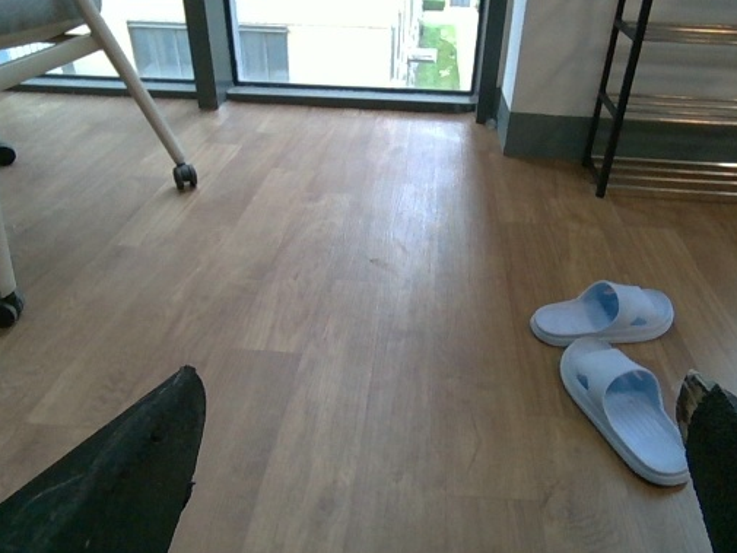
- point (339, 151) range from camera: 152 cm
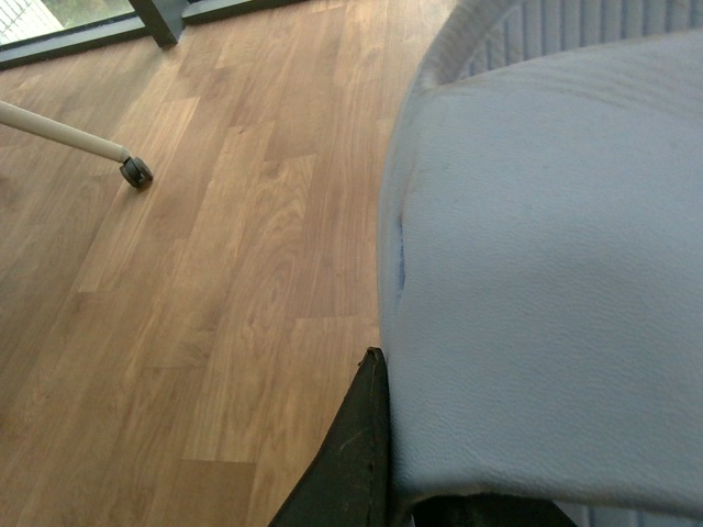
- the castor at (135, 169) range from camera: 84 cm
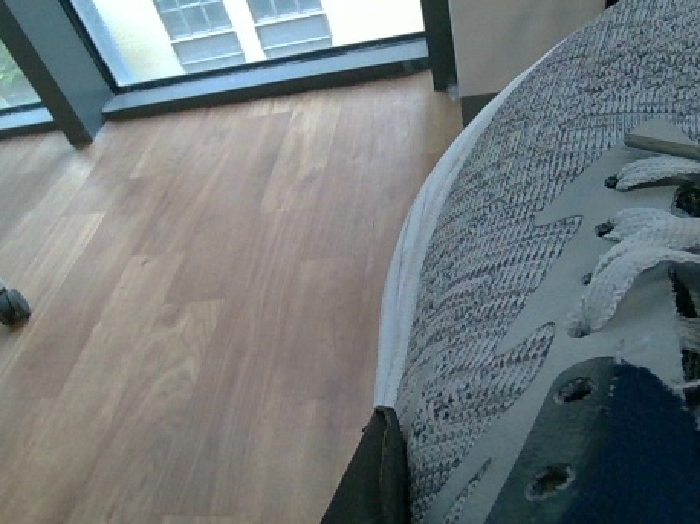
- the lifted sneaker at (546, 228) range from camera: 10 cm
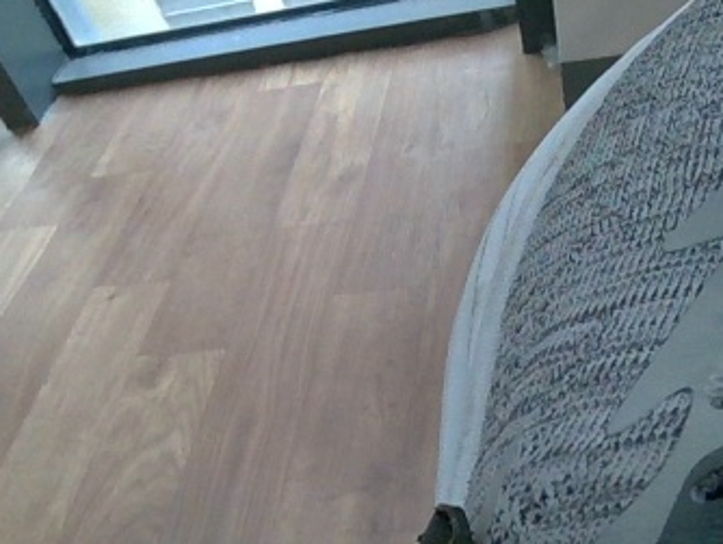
- point (1, 441) range from camera: 92 cm
